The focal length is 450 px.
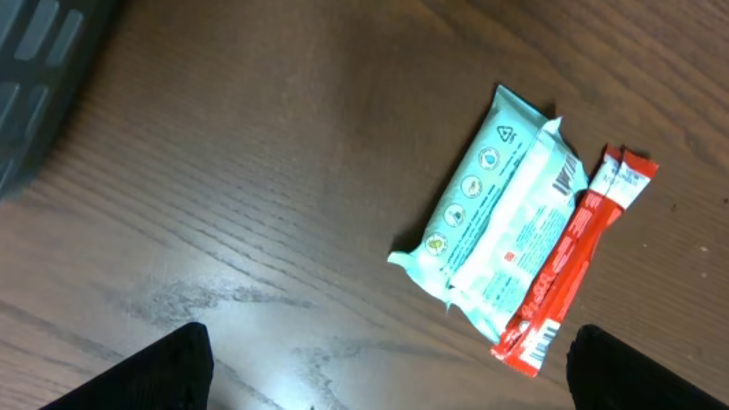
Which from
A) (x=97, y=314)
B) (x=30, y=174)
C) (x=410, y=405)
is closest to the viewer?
(x=30, y=174)

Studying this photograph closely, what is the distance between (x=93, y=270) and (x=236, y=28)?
0.16 metres

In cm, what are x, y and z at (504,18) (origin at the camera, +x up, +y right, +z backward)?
(11.2, 8.5, -25.9)

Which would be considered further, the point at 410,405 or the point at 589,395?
the point at 410,405

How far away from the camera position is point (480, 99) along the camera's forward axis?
0.869 feet

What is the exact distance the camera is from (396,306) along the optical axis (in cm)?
27.9

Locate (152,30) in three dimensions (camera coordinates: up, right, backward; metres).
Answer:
(0.096, -0.117, -0.248)

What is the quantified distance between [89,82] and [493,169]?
230 millimetres

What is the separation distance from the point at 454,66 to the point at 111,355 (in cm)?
26.5

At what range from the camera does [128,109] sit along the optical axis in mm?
252

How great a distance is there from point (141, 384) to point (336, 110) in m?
0.20

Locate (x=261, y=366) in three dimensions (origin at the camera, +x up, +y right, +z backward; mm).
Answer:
(-98, -63, -277)

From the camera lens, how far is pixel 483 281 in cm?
25.4

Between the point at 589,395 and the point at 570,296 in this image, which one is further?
the point at 570,296

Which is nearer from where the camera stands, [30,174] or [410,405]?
[30,174]

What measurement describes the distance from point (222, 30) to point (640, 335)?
0.33 metres

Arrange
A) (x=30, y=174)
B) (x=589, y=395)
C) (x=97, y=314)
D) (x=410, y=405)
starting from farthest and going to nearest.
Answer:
(x=410, y=405) → (x=97, y=314) → (x=30, y=174) → (x=589, y=395)

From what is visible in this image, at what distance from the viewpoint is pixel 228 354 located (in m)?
0.28

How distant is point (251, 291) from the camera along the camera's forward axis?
0.27 metres

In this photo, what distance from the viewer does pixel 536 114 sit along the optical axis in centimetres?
26.1

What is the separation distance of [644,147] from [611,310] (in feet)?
0.36

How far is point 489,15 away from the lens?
0.849ft

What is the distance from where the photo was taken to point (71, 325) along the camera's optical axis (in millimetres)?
266
